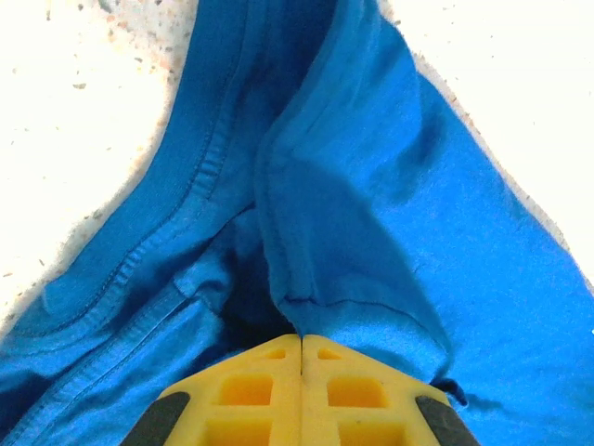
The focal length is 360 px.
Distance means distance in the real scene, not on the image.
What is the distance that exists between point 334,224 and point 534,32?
5.04 inches

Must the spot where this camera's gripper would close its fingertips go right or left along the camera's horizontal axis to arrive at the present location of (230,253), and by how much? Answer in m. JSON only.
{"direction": "left", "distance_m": 0.028}

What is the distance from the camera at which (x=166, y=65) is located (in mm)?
121

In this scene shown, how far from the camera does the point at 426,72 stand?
15.3cm

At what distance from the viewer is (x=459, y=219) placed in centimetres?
17.4

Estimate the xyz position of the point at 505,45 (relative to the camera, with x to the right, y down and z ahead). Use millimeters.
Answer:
(93, -79, 160)

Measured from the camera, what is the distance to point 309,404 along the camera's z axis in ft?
0.20

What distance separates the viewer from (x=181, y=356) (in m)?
0.15

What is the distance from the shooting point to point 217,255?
14.2cm

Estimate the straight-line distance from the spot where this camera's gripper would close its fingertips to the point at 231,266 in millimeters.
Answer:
62

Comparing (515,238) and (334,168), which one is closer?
(334,168)

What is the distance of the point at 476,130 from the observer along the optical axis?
0.572 feet

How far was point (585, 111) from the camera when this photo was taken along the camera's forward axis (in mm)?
194

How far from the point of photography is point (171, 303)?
14.0cm

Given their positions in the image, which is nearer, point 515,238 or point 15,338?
point 15,338

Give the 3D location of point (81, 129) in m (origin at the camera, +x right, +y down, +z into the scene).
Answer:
(-0.073, -0.031, 0.121)

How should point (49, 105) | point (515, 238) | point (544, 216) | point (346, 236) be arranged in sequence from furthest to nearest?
point (544, 216) → point (515, 238) → point (346, 236) → point (49, 105)

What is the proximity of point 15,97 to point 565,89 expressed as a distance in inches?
9.36

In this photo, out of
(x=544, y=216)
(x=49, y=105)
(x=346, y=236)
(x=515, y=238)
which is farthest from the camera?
(x=544, y=216)

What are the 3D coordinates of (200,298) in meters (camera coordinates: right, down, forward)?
(-0.038, 0.030, 0.141)

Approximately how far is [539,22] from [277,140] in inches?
5.36

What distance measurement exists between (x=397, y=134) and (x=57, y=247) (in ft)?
0.46

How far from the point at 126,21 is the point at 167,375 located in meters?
0.13

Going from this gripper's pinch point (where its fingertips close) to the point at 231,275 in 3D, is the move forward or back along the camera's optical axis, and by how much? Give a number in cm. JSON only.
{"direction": "forward", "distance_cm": 5.3}

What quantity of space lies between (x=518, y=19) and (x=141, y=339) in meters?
0.21

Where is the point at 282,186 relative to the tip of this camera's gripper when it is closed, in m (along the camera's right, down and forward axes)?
(-0.006, -0.047, 0.037)

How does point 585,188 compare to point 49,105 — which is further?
point 585,188
